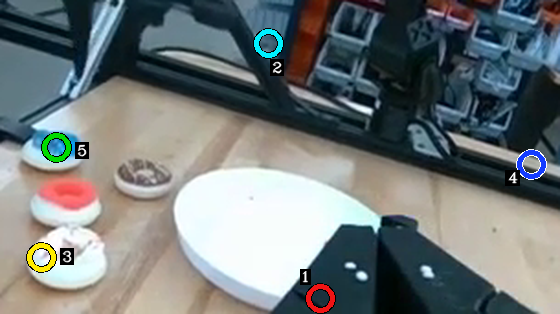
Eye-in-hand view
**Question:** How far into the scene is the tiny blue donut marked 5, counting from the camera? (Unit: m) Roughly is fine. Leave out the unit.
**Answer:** 0.53

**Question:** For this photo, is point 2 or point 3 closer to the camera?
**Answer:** point 3

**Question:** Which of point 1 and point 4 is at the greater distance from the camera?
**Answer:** point 4

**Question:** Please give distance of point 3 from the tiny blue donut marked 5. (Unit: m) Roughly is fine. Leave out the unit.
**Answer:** 0.16

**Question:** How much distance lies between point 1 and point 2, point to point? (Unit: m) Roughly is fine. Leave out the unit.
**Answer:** 2.58

